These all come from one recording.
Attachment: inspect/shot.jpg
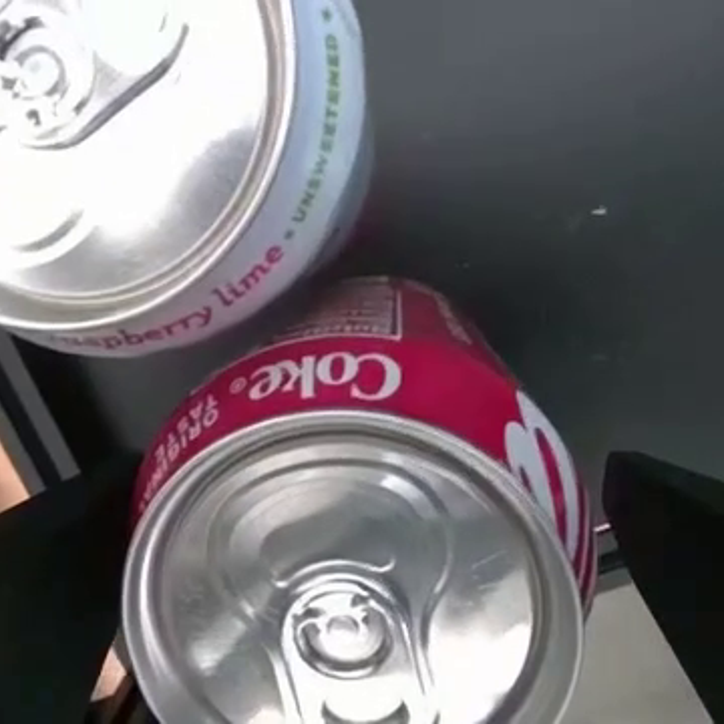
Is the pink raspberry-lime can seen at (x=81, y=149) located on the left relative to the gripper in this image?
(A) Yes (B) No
A

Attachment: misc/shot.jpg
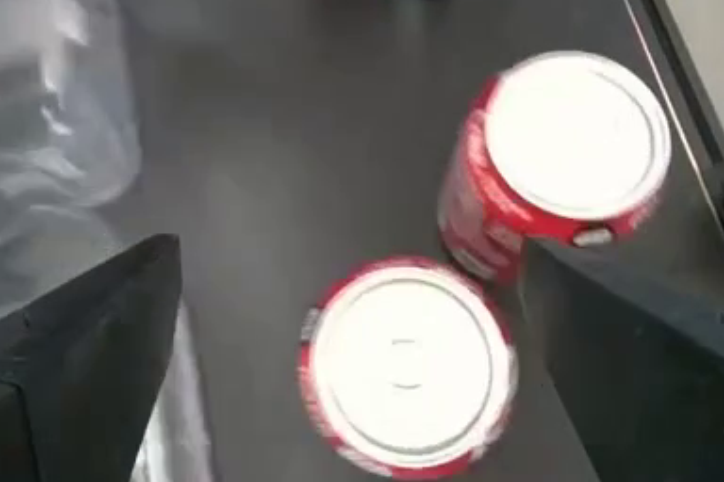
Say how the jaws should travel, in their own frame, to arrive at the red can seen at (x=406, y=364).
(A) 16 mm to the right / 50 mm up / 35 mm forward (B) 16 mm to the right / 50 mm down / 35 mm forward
B

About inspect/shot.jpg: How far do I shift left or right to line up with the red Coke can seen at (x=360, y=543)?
5 mm to the left

